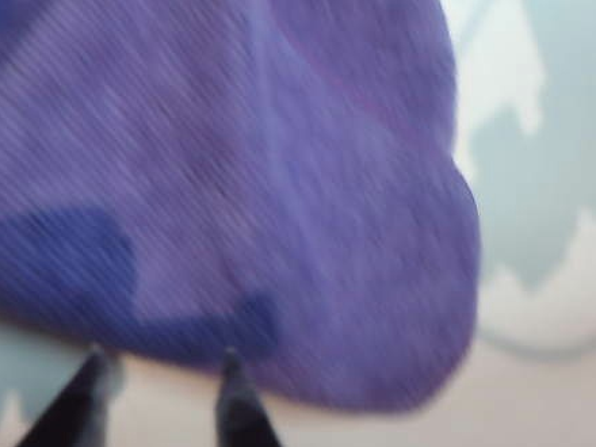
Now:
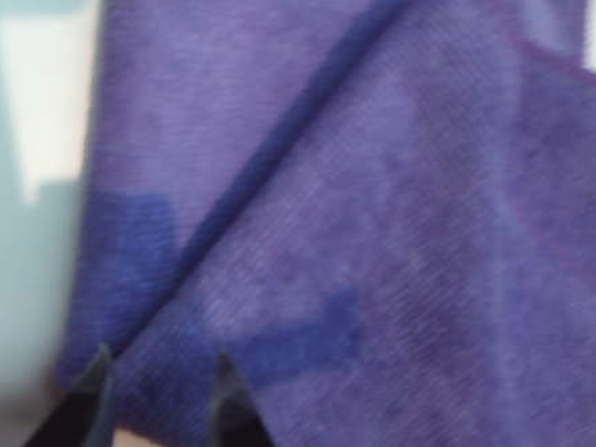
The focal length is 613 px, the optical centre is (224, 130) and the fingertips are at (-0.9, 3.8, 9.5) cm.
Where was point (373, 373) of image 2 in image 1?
[153, 197]
